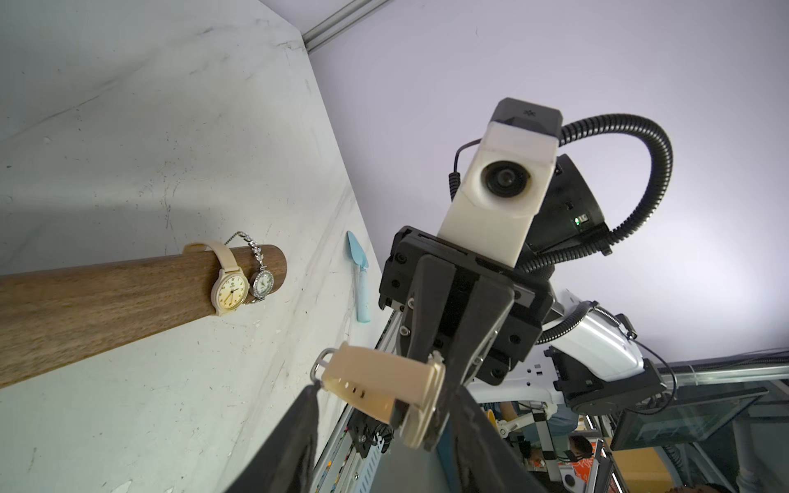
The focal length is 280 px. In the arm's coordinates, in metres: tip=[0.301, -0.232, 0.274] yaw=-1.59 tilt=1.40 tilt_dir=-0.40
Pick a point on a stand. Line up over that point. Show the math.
Stand: at (106, 299)
Spot straight below the gripper: (38, 442)
Offset right in the picture ≈ -0.036 m (as if seen from straight overhead; perspective puts the point's pixel right of the landing spot)
Offset up in the picture ≈ 0.059 m
Picture right, in the arm's axes = (cos(yaw), sin(yaw)) = (cos(-1.59), sin(-1.59)) = (-0.019, -1.000)
Picture up, in the arm's axes = (-sin(yaw), cos(yaw)) = (1.000, -0.019)
Move = offset right × picture right + offset up × picture up = -0.036 × (-0.019, -1.000) + 0.059 × (1.000, -0.019) = (0.060, 0.035) m
New position = tip + move = (0.301, -0.232) + (0.060, 0.035) = (0.361, -0.197) m
Length of the move = √(0.060² + 0.035²) = 0.069 m
Lined up to begin with (within 0.02 m)? 0.069 ≥ 0.02, so no
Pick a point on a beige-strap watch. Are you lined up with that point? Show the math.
Beige-strap watch: at (380, 379)
Spot straight below the gripper: (38, 442)
Offset right in the picture ≈ 0.004 m
Offset up in the picture ≈ 0.007 m
Picture right, in the arm's axes = (cos(yaw), sin(yaw)) = (cos(-1.59), sin(-1.59)) = (-0.019, -1.000)
Picture up, in the arm's axes = (-sin(yaw), cos(yaw)) = (1.000, -0.019)
Move = offset right × picture right + offset up × picture up = 0.004 × (-0.019, -1.000) + 0.007 × (1.000, -0.019) = (0.007, -0.004) m
New position = tip + move = (0.301, -0.232) + (0.007, -0.004) = (0.308, -0.236) m
Length of the move = √(0.007² + (-0.004)²) = 0.008 m
Lined up (within 0.02 m)? 0.008 < 0.02, so yes
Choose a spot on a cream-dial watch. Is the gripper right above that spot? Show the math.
Cream-dial watch: at (229, 294)
Spot straight below the gripper: (38, 442)
Offset right in the picture ≈ 0.032 m
Offset up in the picture ≈ 0.098 m
Picture right, in the arm's axes = (cos(yaw), sin(yaw)) = (cos(-1.59), sin(-1.59)) = (-0.019, -1.000)
Picture up, in the arm's axes = (-sin(yaw), cos(yaw)) = (1.000, -0.019)
Move = offset right × picture right + offset up × picture up = 0.032 × (-0.019, -1.000) + 0.098 × (1.000, -0.019) = (0.097, -0.034) m
New position = tip + move = (0.301, -0.232) + (0.097, -0.034) = (0.398, -0.266) m
Length of the move = √(0.097² + (-0.034)²) = 0.103 m
Lined up (within 0.02 m)? 0.103 ≥ 0.02, so no
